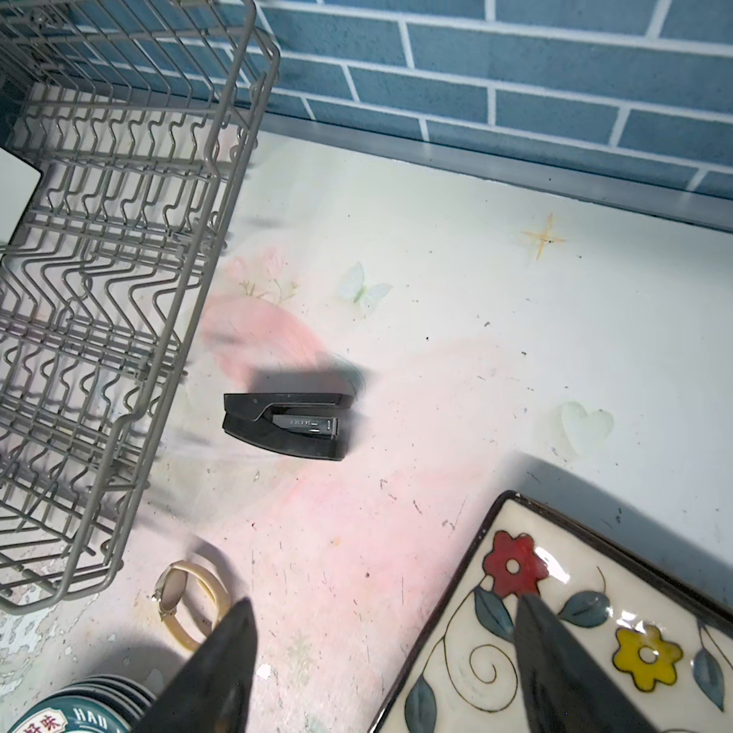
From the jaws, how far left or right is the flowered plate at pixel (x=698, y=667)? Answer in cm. Right by 17.4 cm
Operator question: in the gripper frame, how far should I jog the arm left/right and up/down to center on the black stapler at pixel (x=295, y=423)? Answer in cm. Left by 6.4 cm / down by 8.1 cm
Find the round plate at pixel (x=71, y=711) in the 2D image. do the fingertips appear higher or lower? Higher
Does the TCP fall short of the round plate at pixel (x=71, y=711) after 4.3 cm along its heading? Yep
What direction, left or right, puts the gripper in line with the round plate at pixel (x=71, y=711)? Left
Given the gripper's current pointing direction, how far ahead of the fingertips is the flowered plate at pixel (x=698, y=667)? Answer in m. 0.074 m
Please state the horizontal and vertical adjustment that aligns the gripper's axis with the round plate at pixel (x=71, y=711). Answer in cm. Left by 22.6 cm / down by 25.1 cm
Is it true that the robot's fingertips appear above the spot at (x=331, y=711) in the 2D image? Yep
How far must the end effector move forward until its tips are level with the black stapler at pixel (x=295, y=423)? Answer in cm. 20.5 cm
